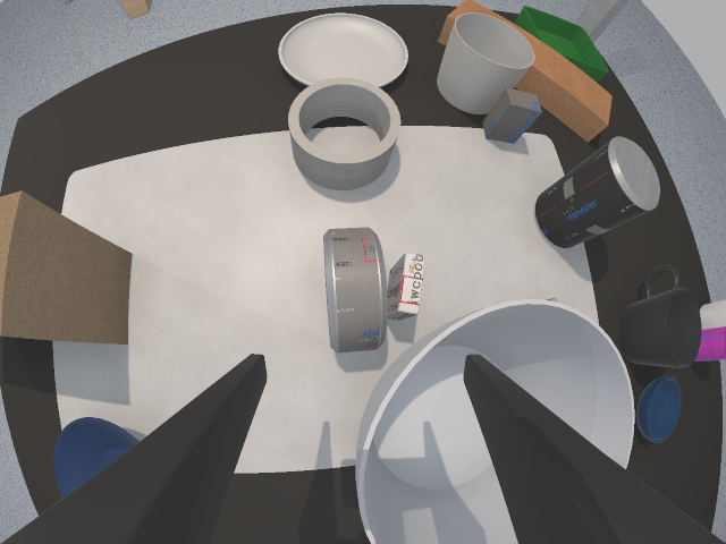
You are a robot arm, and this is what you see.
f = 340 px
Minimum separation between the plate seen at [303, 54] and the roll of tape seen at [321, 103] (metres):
0.013
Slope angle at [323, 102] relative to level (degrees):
90
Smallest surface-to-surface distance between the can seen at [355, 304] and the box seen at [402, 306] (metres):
0.010
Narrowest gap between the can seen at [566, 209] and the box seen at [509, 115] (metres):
0.062
